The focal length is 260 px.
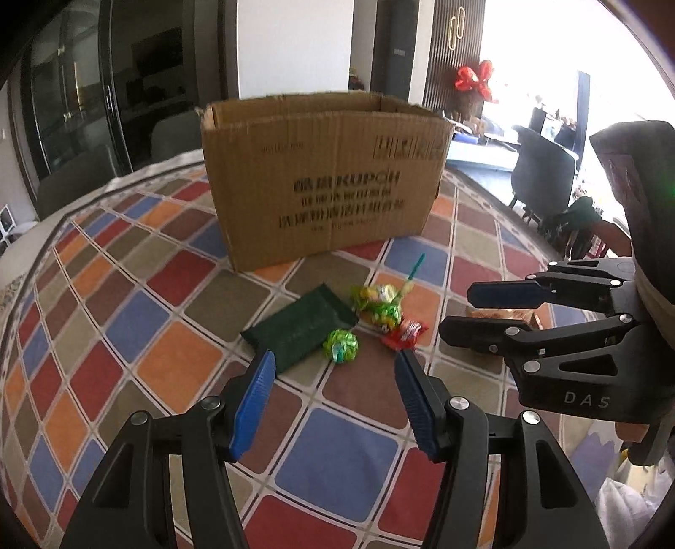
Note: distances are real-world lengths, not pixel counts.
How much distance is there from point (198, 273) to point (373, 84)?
3596mm

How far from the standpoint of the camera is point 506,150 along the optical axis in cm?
215.7

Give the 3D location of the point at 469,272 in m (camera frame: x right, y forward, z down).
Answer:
(0.157, 0.272, -0.018)

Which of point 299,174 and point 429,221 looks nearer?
point 299,174

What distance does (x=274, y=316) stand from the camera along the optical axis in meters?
0.212

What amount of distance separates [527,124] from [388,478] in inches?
157.82

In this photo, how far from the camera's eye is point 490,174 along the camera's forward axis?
2.416 m

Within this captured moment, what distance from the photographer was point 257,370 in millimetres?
96

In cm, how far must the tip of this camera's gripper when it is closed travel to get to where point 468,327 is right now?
7.2

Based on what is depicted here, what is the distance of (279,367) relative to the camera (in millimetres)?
180

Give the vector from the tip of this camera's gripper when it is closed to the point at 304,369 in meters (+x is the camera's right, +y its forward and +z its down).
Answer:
(-0.023, 0.061, 0.028)

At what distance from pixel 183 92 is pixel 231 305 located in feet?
10.742

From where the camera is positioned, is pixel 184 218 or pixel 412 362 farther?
pixel 184 218

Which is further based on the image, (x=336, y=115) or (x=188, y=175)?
(x=188, y=175)

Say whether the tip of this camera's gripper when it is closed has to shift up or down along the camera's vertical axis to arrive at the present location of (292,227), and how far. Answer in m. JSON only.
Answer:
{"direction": "up", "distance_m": 0.090}

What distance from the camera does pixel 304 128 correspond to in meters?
0.164

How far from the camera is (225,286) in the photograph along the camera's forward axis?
0.797ft

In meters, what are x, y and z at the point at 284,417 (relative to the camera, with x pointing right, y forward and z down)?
(-0.035, 0.165, 0.092)

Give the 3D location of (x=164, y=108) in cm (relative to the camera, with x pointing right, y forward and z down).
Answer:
(-197.5, 198.6, -207.3)

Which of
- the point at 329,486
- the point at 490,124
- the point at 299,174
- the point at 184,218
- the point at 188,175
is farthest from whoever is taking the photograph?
the point at 490,124

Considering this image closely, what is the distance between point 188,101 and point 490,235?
168.0cm

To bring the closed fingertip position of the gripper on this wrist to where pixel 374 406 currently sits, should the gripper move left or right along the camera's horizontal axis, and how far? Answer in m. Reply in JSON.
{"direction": "right", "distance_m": 0.029}

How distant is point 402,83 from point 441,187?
9.421 ft

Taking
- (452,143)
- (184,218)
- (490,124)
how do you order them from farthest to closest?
(490,124) → (452,143) → (184,218)

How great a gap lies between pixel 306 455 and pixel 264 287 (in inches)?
6.12

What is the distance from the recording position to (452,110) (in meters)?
2.026

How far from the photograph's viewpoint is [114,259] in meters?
0.265
